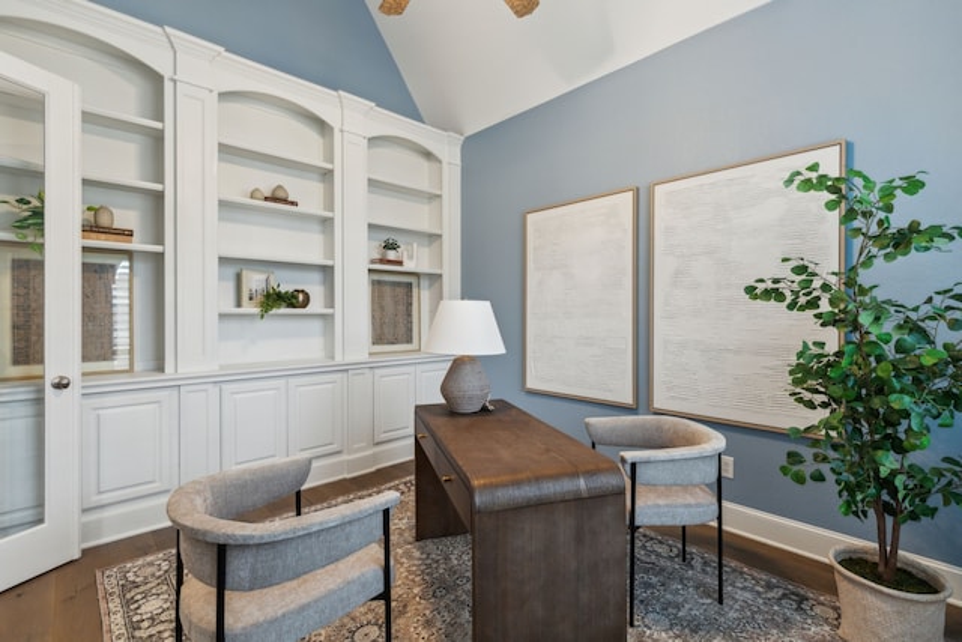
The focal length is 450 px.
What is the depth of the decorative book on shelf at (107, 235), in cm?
256.3
